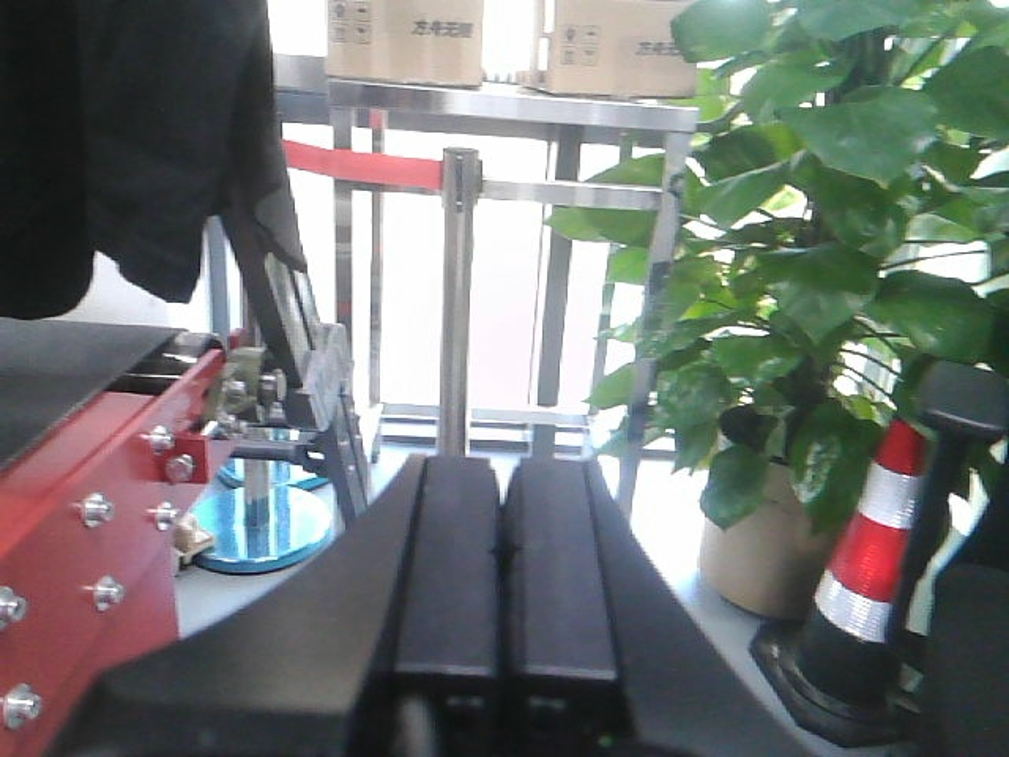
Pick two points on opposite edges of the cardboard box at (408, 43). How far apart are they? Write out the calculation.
True size ≈ 25.3 cm
Endpoints: (328, 43), (481, 43)
Size in pixels = 481 − 328 = 153 px
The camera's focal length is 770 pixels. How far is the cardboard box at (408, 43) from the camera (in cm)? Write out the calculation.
Depth = focal length × true size ÷ size in pixels = 770 × 25.3 ÷ 153 = 127.3 cm
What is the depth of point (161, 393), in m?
0.504
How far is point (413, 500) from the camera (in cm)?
10.1
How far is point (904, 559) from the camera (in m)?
0.939
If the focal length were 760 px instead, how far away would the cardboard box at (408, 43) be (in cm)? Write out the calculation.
Depth = focal length × true size ÷ size in pixels = 760 × 25.3 ÷ 153 = 125.7 cm
